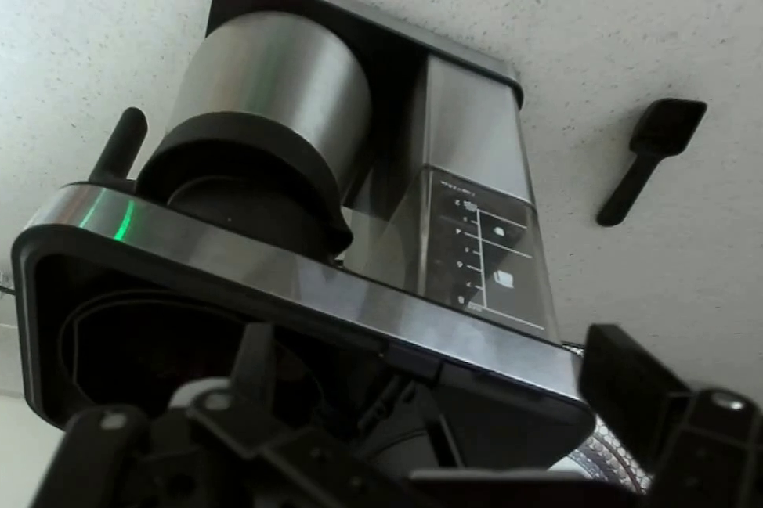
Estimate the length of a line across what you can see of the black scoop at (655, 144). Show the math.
Real size ≈ 13.3 cm
Edges: (610, 226), (681, 99)
Apparent size = √((681 - 610)² + (226 - 99)²) = 145 px
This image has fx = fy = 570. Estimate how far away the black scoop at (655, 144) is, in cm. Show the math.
Depth = focal length × real size / apparent size = 570 × 13.3 / 145 = 52.3 cm
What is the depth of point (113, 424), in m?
0.105
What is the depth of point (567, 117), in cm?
49.6
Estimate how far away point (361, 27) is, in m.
0.434
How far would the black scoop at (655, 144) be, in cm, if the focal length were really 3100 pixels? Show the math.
Depth = focal length × real size / apparent size = 3100 × 13.3 / 145 = 284.3 cm
